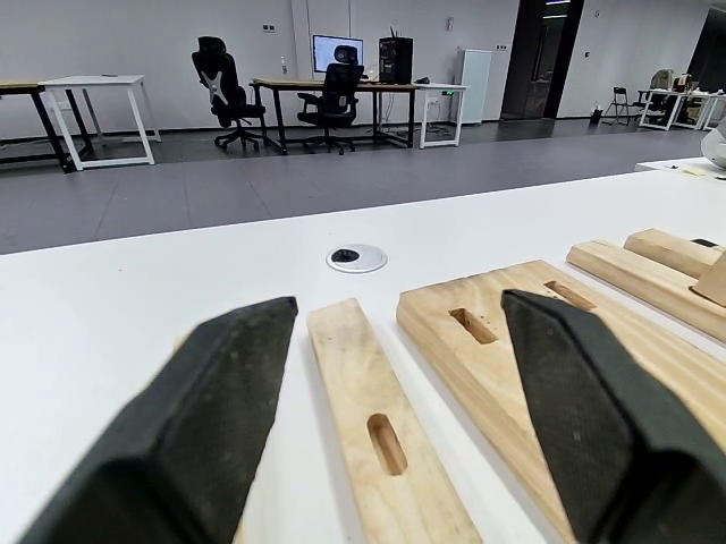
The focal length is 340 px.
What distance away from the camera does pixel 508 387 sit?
0.589 feet

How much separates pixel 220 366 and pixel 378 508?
0.353 feet

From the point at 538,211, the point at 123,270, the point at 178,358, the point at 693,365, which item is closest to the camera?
the point at 178,358

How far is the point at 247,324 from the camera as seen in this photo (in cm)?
7.2

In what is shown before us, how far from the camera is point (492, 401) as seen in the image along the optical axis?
0.574 ft

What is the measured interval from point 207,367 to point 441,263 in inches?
12.22

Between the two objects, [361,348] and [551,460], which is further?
[361,348]

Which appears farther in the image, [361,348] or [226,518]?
[361,348]

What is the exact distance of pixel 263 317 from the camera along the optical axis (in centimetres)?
8.0

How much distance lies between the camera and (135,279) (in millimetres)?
311

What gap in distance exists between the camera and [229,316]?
7.2cm

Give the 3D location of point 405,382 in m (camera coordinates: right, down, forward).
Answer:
(0.019, 0.057, 0.214)

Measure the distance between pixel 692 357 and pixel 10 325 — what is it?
1.539ft

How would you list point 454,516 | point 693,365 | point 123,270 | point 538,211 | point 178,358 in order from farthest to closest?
1. point 538,211
2. point 123,270
3. point 693,365
4. point 454,516
5. point 178,358

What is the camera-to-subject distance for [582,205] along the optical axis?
1.673 ft

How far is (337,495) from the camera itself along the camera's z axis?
158 millimetres

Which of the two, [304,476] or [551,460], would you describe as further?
[304,476]

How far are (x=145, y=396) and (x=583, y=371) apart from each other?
73mm

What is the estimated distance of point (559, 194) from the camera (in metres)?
0.553

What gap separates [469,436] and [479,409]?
0.050 feet

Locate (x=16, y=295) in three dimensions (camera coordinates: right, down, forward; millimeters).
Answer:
(-298, 4, 282)

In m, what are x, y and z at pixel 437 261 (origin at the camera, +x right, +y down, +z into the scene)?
(0.065, -0.031, 0.355)

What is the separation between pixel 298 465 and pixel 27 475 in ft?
0.446
